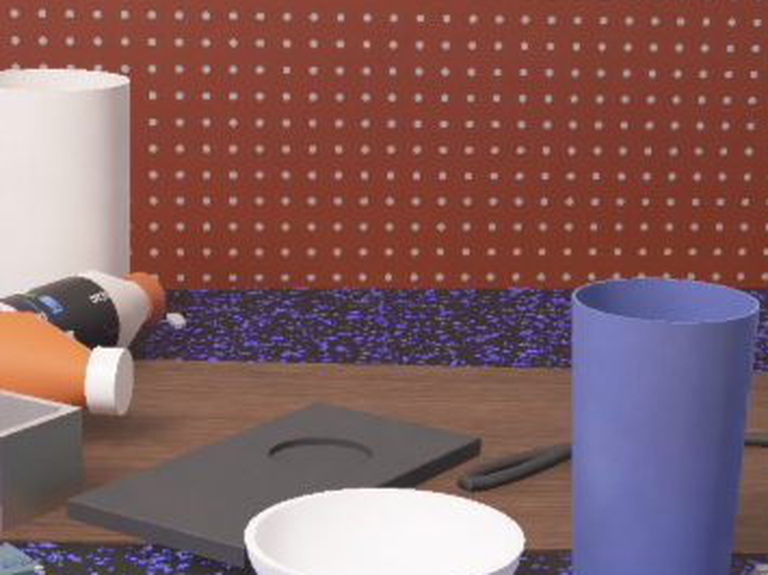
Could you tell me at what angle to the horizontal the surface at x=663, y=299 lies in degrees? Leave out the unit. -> 88
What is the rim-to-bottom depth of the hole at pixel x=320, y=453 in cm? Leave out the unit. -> 0.3
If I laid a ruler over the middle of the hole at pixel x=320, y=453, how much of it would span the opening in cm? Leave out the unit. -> 4.6
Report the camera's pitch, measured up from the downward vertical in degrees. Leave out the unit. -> 76
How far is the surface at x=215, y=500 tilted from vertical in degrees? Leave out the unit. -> 90
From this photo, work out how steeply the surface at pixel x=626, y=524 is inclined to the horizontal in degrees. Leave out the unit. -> 87
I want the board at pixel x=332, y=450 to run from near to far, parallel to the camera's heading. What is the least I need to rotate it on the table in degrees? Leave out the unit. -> 34
